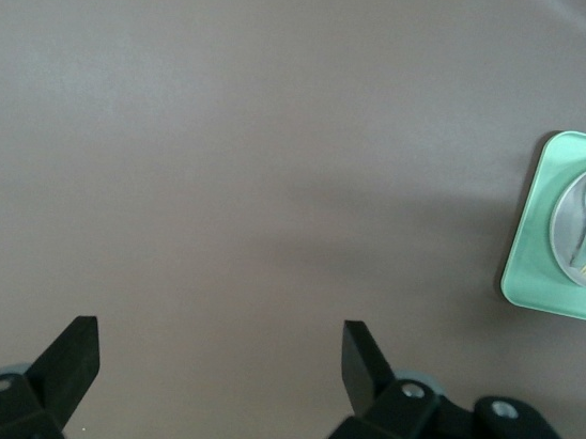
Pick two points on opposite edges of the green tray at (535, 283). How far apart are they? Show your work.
Real span ≈ 24.6 cm
Opposite edges: (543, 147), (543, 310)
Span in pixels = 310 − 147 = 163 px
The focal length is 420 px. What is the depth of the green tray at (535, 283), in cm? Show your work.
Distance = focal length × real span / span in pixels = 420 × 24.6 / 163 = 63.4 cm
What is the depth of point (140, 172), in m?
0.585
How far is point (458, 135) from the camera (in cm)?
59.0
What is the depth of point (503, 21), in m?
0.572
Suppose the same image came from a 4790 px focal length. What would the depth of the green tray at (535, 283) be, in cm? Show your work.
Distance = focal length × real span / span in pixels = 4790 × 24.6 / 163 = 722.9 cm
